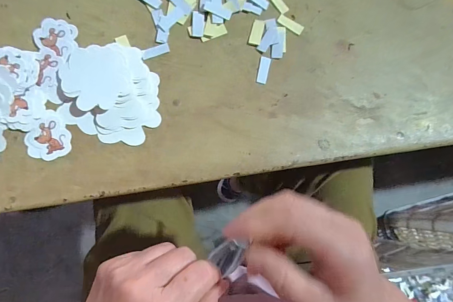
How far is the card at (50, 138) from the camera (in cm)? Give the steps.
Edges: (48, 110), (48, 161)
True size ≈ 4.7 cm
Size in pixels = 161 - 110 = 51 px
Focal length ≈ 280 px
Depth = focal length · true size / size in pixels = 280 · 4.7 / 51 = 25.8 cm
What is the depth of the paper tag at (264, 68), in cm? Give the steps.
Edges: (266, 57), (260, 84)
True size ≈ 2.8 cm
Size in pixels = √((266 - 260)² + (84 - 57)²) = 28 px
Depth = focal length · true size / size in pixels = 280 · 2.8 / 28 = 28.0 cm
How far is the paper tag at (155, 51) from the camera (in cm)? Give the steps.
Edges: (141, 56), (169, 46)
True size ≈ 2.9 cm
Size in pixels = √((169 - 141)² + (56 - 46)²) = 30 px
Depth = focal length · true size / size in pixels = 280 · 2.9 / 30 = 27.1 cm
